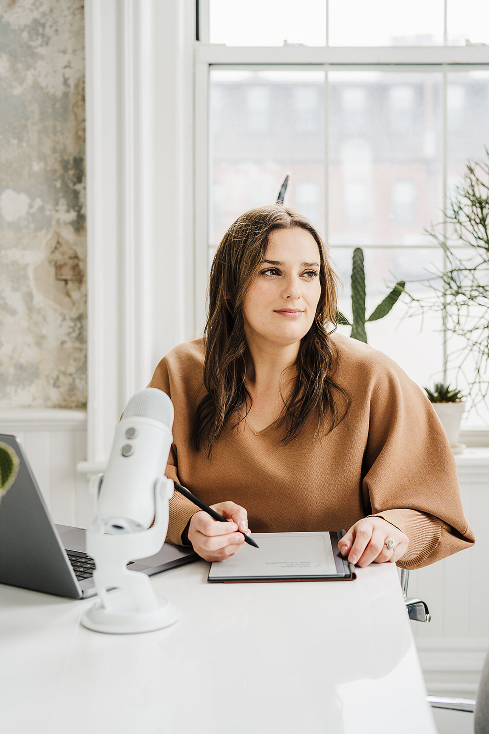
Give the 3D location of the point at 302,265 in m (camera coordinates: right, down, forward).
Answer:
(0.13, -0.23, 1.44)

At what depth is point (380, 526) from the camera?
109 cm

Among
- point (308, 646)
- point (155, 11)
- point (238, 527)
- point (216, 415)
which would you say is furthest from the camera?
point (155, 11)

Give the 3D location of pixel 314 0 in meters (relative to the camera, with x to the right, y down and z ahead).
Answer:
(0.26, -1.34, 2.30)

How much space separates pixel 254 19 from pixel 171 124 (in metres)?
0.55

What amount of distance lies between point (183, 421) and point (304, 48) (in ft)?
5.08

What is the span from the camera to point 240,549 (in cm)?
105

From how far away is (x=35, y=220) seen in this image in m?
2.18

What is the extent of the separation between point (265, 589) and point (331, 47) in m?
2.01

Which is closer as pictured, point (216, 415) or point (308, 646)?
point (308, 646)

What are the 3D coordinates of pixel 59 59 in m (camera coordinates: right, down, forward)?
(-0.63, -1.05, 2.15)

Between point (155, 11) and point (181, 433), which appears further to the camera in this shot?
point (155, 11)

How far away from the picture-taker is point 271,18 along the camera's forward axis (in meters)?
2.31

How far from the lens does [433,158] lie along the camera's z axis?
231 centimetres

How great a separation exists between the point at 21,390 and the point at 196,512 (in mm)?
1279

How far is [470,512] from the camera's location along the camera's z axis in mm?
2104

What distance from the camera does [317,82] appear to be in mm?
2305

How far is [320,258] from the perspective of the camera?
151 centimetres

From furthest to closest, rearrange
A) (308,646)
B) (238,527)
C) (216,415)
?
(216,415), (238,527), (308,646)

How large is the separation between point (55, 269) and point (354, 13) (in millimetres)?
1431

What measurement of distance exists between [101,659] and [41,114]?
6.45 feet

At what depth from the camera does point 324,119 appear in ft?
7.61
